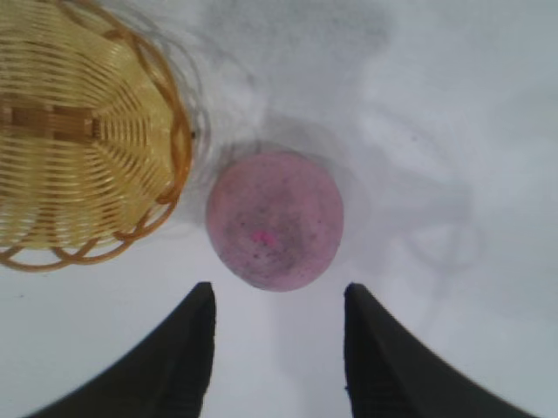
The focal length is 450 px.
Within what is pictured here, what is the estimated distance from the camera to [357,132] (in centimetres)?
22.3

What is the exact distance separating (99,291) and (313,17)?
0.199 meters

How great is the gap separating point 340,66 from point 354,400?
0.156m

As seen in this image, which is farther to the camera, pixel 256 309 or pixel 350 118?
pixel 256 309

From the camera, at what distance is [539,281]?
24.3 centimetres

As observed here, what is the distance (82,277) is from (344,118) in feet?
0.596

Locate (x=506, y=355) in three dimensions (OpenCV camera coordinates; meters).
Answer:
(0.130, 0.091, 0.261)

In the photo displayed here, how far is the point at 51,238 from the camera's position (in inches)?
8.30

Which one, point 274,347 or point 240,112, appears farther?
point 274,347

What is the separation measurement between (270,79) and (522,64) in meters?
0.118

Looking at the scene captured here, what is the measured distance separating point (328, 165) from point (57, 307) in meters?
0.189

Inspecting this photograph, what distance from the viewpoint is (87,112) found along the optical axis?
21.0 cm

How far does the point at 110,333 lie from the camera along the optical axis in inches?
11.12

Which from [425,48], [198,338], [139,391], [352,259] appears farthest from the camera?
[352,259]

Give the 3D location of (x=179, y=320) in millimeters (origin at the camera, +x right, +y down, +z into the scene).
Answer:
(-22, 26, 98)

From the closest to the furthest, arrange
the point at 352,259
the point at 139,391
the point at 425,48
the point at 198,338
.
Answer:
the point at 139,391 → the point at 198,338 → the point at 425,48 → the point at 352,259

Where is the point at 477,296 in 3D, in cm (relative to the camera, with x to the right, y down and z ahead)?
(10.7, 5.3, 24.8)

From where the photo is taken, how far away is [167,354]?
0.084m

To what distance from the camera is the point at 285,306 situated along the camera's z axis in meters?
0.264

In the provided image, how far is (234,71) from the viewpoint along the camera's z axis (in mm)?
220

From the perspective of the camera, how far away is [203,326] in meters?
0.103

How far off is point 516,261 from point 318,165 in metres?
0.118

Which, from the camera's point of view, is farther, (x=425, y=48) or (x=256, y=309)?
(x=256, y=309)
